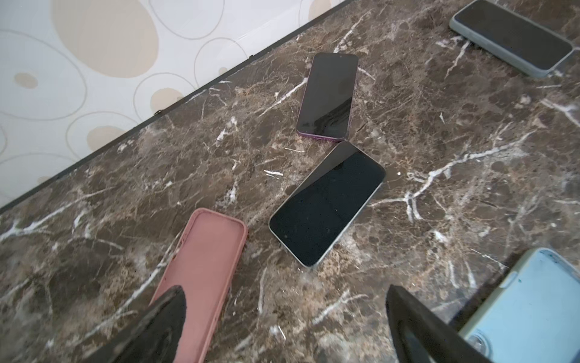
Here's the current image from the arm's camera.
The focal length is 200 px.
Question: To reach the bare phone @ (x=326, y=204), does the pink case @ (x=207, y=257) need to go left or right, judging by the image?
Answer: Right.

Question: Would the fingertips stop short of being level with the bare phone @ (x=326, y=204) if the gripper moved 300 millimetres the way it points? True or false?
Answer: False.

